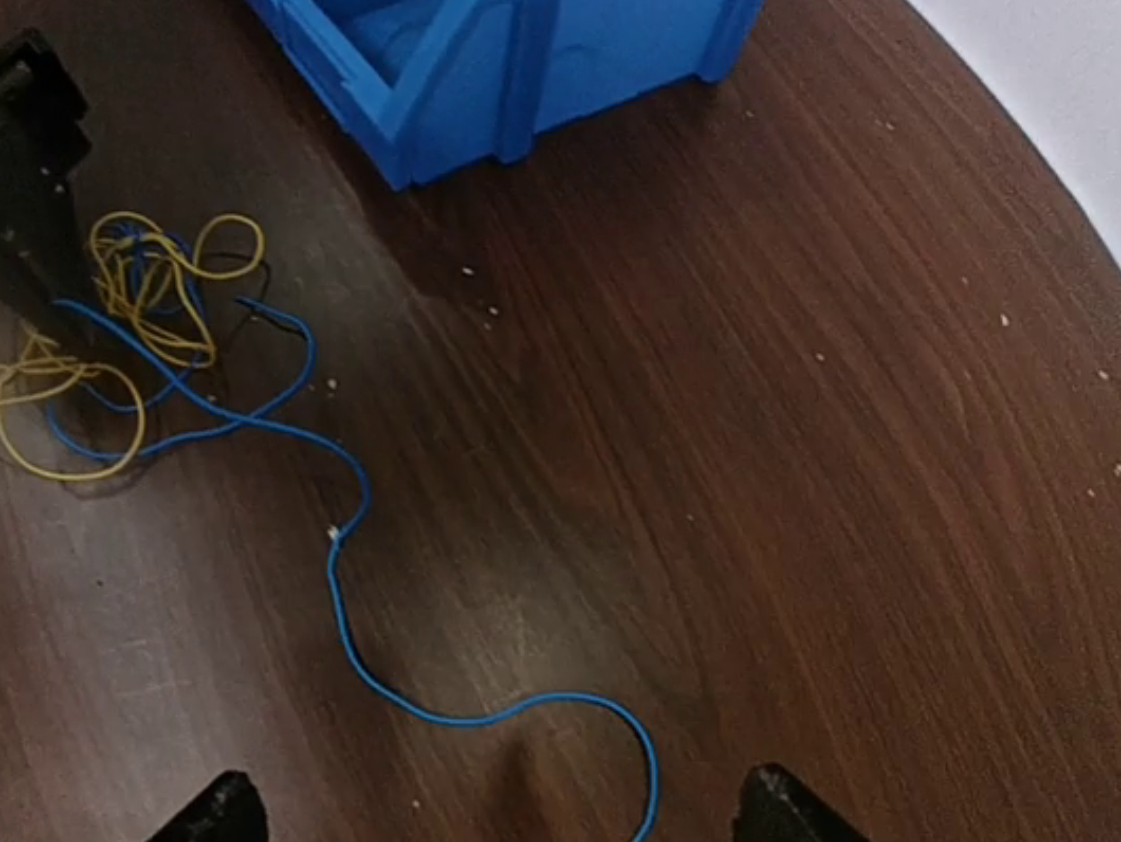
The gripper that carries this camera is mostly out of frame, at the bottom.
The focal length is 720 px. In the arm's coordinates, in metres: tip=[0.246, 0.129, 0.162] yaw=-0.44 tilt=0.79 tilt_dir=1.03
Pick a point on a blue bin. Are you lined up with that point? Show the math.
Blue bin: at (449, 43)
Going straight down, the gripper lands at: (455, 744)
Error right in the picture: about -0.008 m
Error up in the picture: about 0.226 m
Picture right, in the arm's axes = (cos(yaw), sin(yaw)) = (cos(-0.44), sin(-0.44)) = (0.905, -0.426)
Picture up, in the arm's axes = (-sin(yaw), cos(yaw)) = (0.426, 0.905)
Move = error right * picture right + error up * picture up = -0.008 * (0.905, -0.426) + 0.226 * (0.426, 0.905) = (0.089, 0.208) m
New position = tip + move = (0.246, 0.129) + (0.089, 0.208) = (0.335, 0.337) m
Distance to move = sqrt(0.089^2 + 0.208^2) = 0.226 m
Lined up (within 0.02 m)? 0.226 >= 0.02, so no
